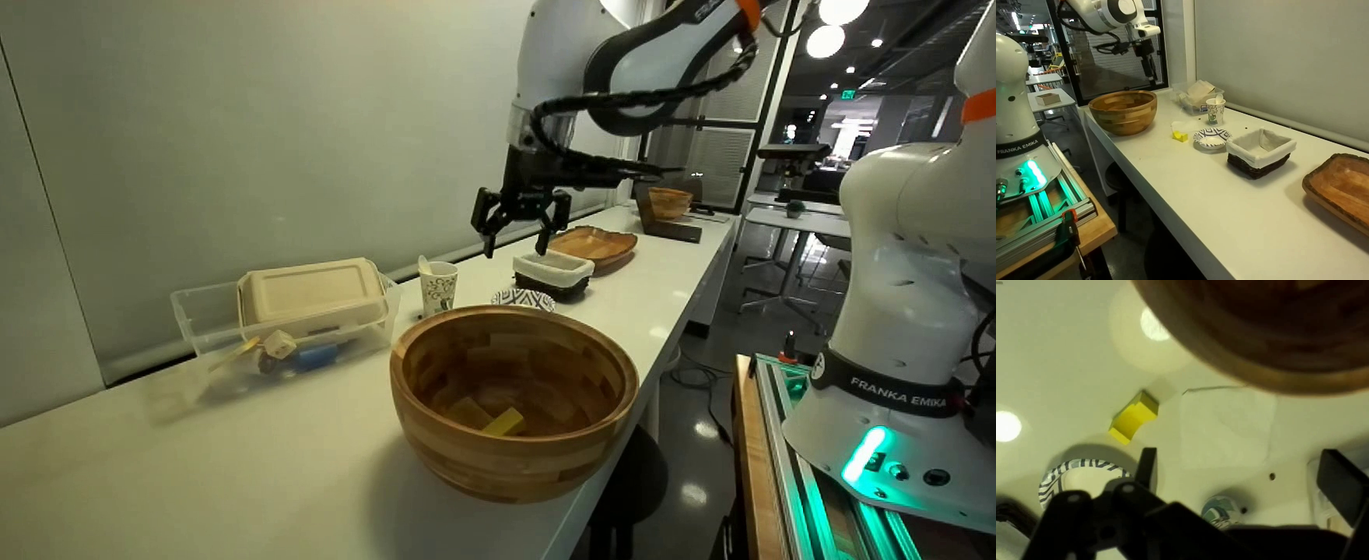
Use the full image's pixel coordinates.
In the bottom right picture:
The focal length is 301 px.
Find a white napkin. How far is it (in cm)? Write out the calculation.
Position in the image: (1225, 428)
Edge pixels: (1179, 430), (1271, 427)
Size in pixels = √((1271 - 1179)² + (430 - 427)²) = 92 px
Real size ≈ 12.4 cm
Distance = focal length × real size / size in pixels = 301 × 12.4 / 92 = 40.6 cm
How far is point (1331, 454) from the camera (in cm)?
14.9
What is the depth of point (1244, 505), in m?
0.488
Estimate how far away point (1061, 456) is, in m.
0.427
